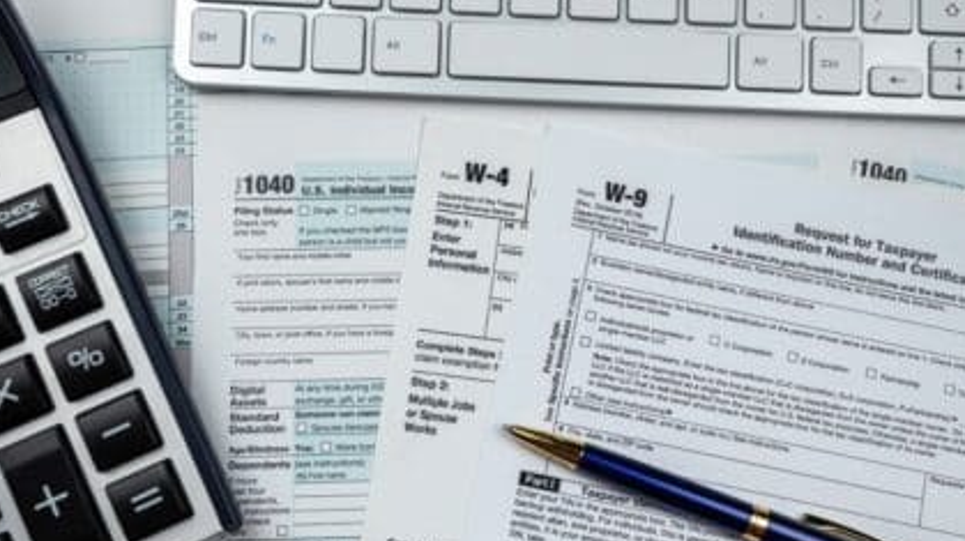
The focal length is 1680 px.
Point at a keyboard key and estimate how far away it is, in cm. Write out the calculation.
Location: (599, 51)
Edges: (450, 49), (728, 61)
Span in the image = sqrt((728 - 450)^2 + (61 - 49)^2) = 278 px
Physical span: about 8.4 cm
Distance from the camera = focal length * physical span / span in the image = 1680 * 8.4 / 278 = 50.8 cm
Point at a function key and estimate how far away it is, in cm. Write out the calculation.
Location: (58, 293)
Edges: (26, 302), (93, 282)
Span in the image = sqrt((93 - 26)^2 + (302 - 282)^2) = 70 px
Physical span: about 1.9 cm
Distance from the camera = focal length * physical span / span in the image = 1680 * 1.9 / 70 = 45.6 cm
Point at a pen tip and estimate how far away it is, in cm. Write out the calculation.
Location: (549, 445)
Edges: (503, 427), (581, 456)
Span in the image = sqrt((581 - 503)^2 + (456 - 427)^2) = 83 px
Physical span: about 2.5 cm
Distance from the camera = focal length * physical span / span in the image = 1680 * 2.5 / 83 = 50.6 cm
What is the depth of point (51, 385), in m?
0.47
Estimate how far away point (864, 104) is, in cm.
50.5
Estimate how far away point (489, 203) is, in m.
0.51
